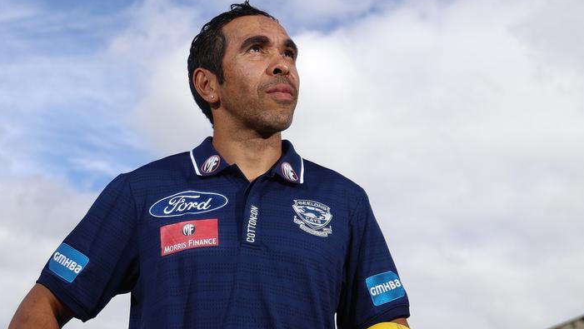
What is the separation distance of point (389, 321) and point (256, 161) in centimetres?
77

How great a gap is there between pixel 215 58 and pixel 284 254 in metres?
0.91

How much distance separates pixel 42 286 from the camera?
110 inches

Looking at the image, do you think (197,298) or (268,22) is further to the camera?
(268,22)

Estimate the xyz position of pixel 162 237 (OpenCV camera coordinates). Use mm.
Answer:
(-442, 249, 2787)

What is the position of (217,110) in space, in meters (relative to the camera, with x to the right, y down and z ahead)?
(-0.29, -0.21, 3.24)

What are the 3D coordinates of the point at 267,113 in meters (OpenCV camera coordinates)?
(-0.09, -0.19, 3.05)

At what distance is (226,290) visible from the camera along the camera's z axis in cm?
264

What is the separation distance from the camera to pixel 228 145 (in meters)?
3.12

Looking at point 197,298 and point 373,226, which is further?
point 373,226

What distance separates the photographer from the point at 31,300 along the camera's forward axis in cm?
276

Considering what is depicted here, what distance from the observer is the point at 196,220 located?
2779 mm

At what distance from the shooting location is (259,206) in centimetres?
284

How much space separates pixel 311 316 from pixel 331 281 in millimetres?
175

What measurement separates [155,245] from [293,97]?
2.49 feet

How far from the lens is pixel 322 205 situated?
2.96 meters

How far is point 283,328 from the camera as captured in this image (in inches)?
103

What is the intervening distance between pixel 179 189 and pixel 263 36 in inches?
26.4

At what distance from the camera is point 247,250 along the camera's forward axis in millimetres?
2691

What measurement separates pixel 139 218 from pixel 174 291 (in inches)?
13.9
